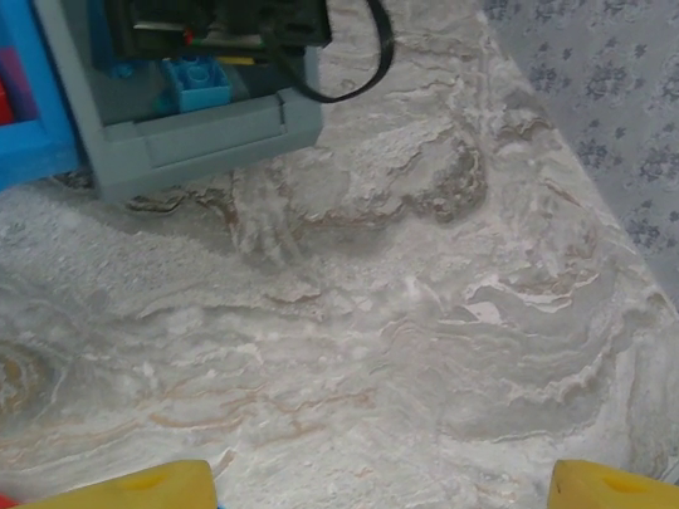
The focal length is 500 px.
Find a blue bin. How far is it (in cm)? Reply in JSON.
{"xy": [29, 150], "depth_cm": 25.3}
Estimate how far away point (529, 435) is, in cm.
38.5
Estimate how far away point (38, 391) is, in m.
0.263
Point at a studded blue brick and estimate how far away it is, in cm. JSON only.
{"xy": [199, 82], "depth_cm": 31.7}
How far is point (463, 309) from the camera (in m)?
0.401
